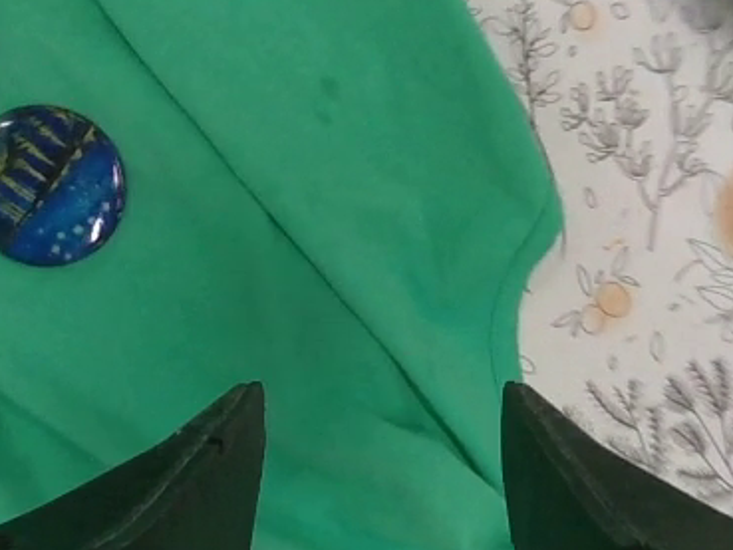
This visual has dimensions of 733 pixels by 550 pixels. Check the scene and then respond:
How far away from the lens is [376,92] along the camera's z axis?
0.767 feet

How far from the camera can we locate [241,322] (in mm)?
229

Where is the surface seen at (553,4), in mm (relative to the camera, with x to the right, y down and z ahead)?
(60, -87, 251)

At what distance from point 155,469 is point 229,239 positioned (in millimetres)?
131

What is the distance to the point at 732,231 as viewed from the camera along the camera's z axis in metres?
0.270

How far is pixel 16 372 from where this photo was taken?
216 mm

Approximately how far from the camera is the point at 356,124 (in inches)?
9.17

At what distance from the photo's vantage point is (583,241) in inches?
10.17

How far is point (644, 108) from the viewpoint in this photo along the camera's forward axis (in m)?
0.260

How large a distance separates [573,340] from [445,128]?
3.28 inches

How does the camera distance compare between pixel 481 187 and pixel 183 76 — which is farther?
pixel 481 187

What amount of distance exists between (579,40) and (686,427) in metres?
0.139

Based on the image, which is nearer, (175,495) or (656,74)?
(175,495)

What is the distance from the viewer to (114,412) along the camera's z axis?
0.222 meters

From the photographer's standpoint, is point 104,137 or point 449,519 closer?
point 104,137

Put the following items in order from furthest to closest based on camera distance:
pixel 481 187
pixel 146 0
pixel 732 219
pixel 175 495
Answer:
pixel 732 219, pixel 481 187, pixel 146 0, pixel 175 495

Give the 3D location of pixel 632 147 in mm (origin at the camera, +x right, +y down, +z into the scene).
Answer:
(89, -43, 260)

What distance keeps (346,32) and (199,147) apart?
5.5cm

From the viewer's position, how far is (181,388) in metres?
0.225

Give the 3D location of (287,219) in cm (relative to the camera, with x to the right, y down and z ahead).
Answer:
(-2.3, -1.6, 22.8)

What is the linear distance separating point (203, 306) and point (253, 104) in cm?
5.9

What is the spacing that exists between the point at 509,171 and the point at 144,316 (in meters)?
0.117

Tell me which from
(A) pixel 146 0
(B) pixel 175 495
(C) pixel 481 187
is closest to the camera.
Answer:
(B) pixel 175 495
